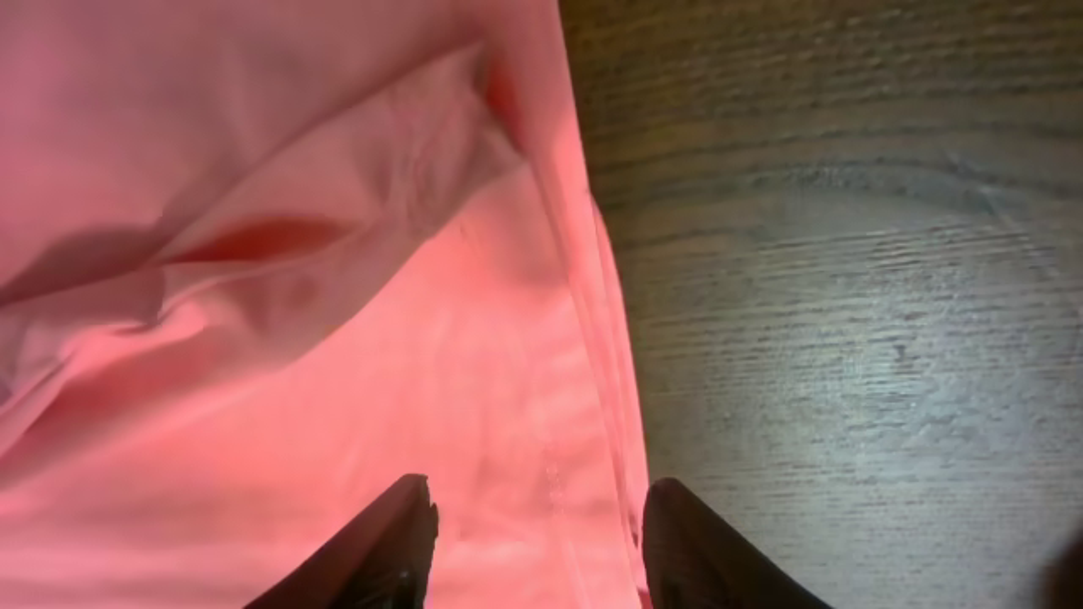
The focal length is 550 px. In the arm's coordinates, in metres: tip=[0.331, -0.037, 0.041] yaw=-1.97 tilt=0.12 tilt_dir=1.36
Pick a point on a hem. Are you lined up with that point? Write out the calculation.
Hem: pixel (586, 389)
Where the gripper would land: (561, 354)
Gap right in the picture ≈ 0.007 m
Gap up in the picture ≈ -0.011 m
Picture right, in the arm's axes = (cos(yaw), sin(yaw)) = (cos(-1.97), sin(-1.97)) = (-0.389, -0.921)
Picture up, in the arm's axes = (-sin(yaw), cos(yaw)) = (0.921, -0.389)
Move = gap right * picture right + gap up * picture up = 0.007 * (-0.389, -0.921) + (-0.011) * (0.921, -0.389) = (-0.013, -0.002) m
Goal = tip + move = (0.331, -0.037) + (-0.013, -0.002) = (0.318, -0.039) m
Distance to move = sqrt((-0.013)^2 + (-0.002)^2) = 0.013 m
Lined up (within 0.02 m)? 0.013 < 0.02, so yes
